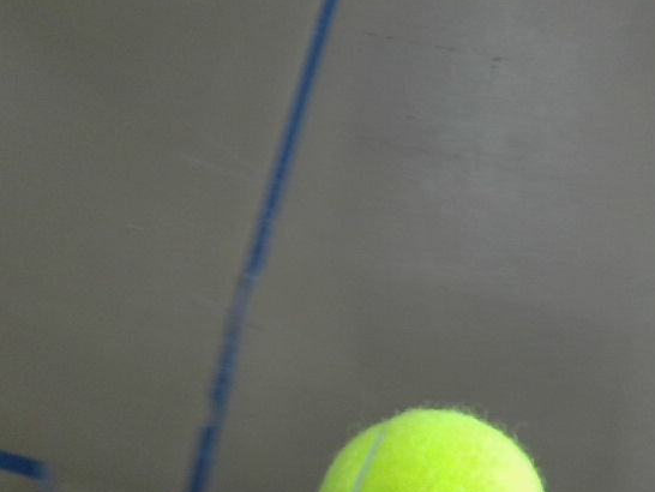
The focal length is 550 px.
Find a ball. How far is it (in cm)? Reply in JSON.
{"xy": [433, 475], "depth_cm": 13.5}
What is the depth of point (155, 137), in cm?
37.4
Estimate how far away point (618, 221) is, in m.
0.348
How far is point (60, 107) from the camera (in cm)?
38.2
